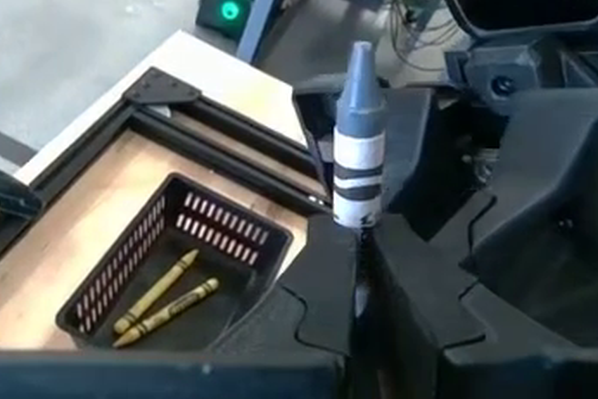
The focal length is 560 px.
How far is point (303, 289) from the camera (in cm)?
7.2
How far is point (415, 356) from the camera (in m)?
0.07
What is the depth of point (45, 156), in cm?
47.6
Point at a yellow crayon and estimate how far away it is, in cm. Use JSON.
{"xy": [154, 294], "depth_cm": 42.2}
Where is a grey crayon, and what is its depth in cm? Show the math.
Position in the image: (362, 106)
Edge pixels: (359, 42), (359, 227)
Size in pixels = 227 − 42 = 185 px
Actual size ≈ 3.2 cm
Depth = focal length × actual size / size in pixels = 560 × 3.2 / 185 = 9.7 cm
